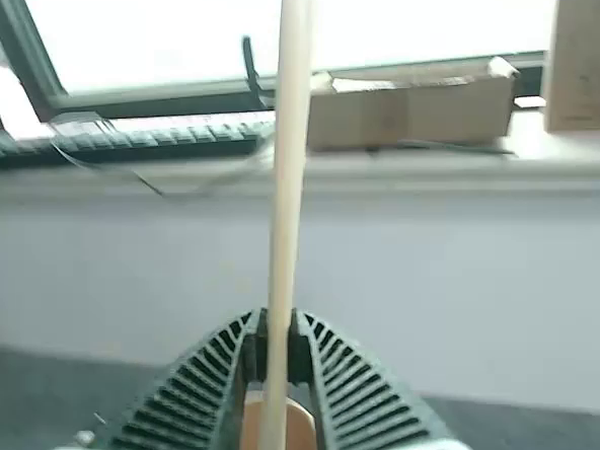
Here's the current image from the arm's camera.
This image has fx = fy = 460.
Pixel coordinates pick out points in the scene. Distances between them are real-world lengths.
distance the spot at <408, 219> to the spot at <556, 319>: 16.9 cm
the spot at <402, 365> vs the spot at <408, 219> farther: The spot at <402, 365>
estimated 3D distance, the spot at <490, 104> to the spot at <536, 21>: 22.0 cm
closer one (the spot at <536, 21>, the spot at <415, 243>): The spot at <415, 243>
